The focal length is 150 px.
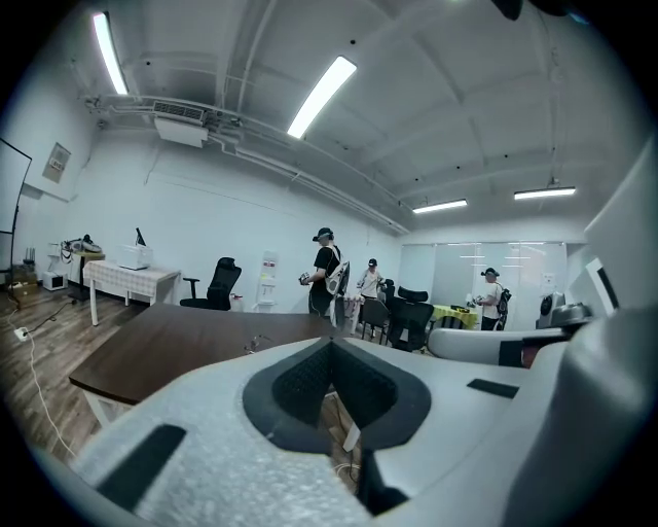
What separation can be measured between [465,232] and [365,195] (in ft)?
9.112

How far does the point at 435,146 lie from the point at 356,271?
324.8cm

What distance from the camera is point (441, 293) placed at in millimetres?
3474

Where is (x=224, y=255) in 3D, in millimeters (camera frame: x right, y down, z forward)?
(-1727, -82, 2309)

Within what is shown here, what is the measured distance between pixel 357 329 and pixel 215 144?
4.514m

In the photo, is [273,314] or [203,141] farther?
[203,141]

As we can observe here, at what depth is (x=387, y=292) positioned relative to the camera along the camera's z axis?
439.5cm

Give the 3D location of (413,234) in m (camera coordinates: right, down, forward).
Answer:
(2.630, -0.821, 4.426)

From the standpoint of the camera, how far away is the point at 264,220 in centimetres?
268.5

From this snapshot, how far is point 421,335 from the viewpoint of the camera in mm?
1586

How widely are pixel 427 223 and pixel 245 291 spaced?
4.924 metres

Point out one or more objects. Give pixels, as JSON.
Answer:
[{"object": "glasses", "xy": [254, 344]}]

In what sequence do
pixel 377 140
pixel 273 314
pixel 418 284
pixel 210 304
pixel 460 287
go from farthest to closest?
pixel 418 284 > pixel 460 287 > pixel 377 140 > pixel 210 304 > pixel 273 314

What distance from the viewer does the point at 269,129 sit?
2077 mm

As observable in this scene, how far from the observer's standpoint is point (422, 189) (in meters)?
3.296

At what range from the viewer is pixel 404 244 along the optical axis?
183.23 inches

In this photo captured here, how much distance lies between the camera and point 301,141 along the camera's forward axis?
189.2cm

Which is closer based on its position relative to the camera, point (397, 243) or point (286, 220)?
point (286, 220)
